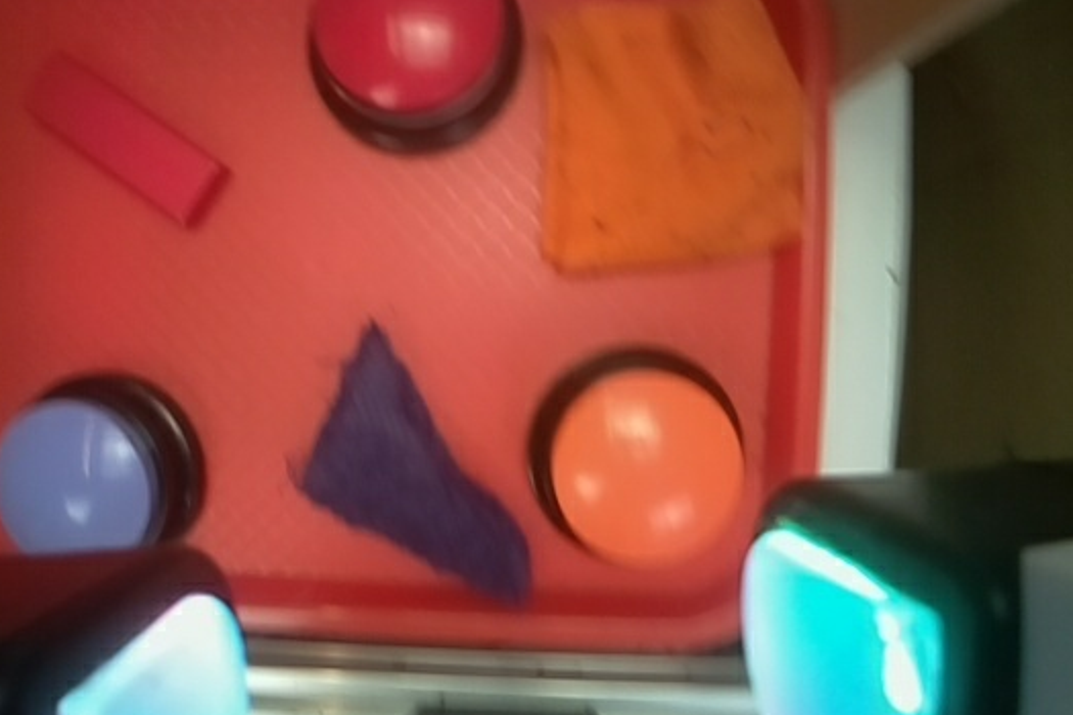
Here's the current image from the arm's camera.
From the camera's view, which of the two is not the rightmost: the orange button at (x=644, y=470) or the lavender-blue button at (x=78, y=489)?
the lavender-blue button

With image x growing to the right, if the target is the orange button at (x=644, y=470) and the gripper is at the red button at (x=409, y=21), is the error (target x minus gripper x) negative or positive?
positive

Which side of the lavender-blue button at (x=78, y=489), left or right in the image, would need padding to protect it from a sideways knock against the red button at (x=409, y=21)?
right

Which half of the frame is the worse place to drop a tool that must not touch the part of the red textured tray at (x=27, y=274), left or right?
left

